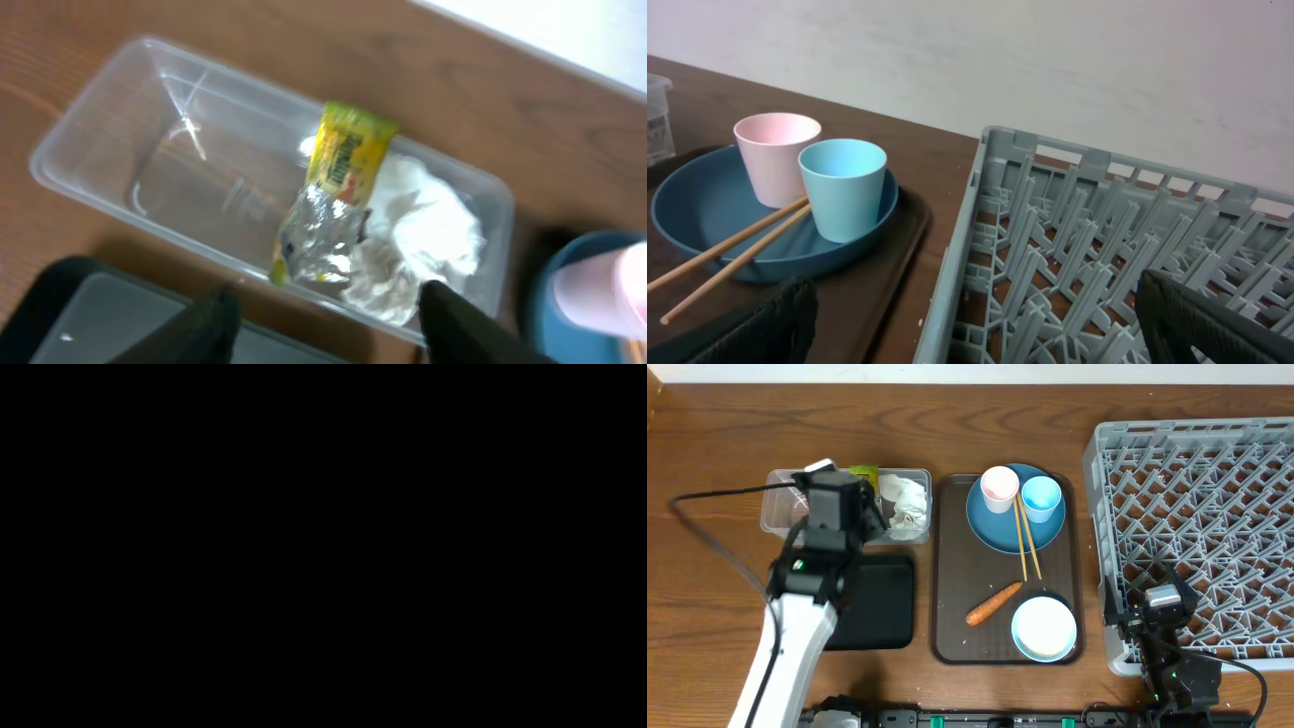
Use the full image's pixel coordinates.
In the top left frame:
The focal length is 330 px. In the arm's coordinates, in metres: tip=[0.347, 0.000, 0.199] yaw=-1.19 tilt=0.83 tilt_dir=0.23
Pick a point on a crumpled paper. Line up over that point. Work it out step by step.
Crumpled paper: at (424, 238)
Where the gripper would land: (285, 304)
Error right in the image ≈ 0.107 m
Error up in the image ≈ 0.051 m
Image right, in the arm's axes = (cos(yaw), sin(yaw)) = (cos(-1.19), sin(-1.19)) = (0.372, -0.928)
Image up, in the arm's axes = (-sin(yaw), cos(yaw)) = (0.928, 0.372)
Move = error right × image right + error up × image up = 0.107 × (0.372, -0.928) + 0.051 × (0.928, 0.372) = (0.087, -0.080) m
Target = tip + move = (0.347, 0.000) + (0.087, -0.080) = (0.434, -0.080) m
Distance to move = √(0.087² + (-0.080)²) = 0.118 m
Lined up before the move (within 0.02 m)? 0.118 ≥ 0.02, so no
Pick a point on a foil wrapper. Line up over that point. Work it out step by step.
Foil wrapper: at (329, 201)
Where the gripper would land: (285, 304)
Error right in the image ≈ 0.024 m
Error up in the image ≈ 0.071 m
Image right, in the arm's axes = (cos(yaw), sin(yaw)) = (cos(-1.19), sin(-1.19)) = (0.372, -0.928)
Image up, in the arm's axes = (-sin(yaw), cos(yaw)) = (0.928, 0.372)
Move = error right × image right + error up × image up = 0.024 × (0.372, -0.928) + 0.071 × (0.928, 0.372) = (0.075, 0.004) m
Target = tip + move = (0.347, 0.000) + (0.075, 0.004) = (0.422, 0.004) m
Distance to move = √(0.075² + 0.004²) = 0.075 m
Lined up before the move (within 0.02 m)? 0.075 ≥ 0.02, so no
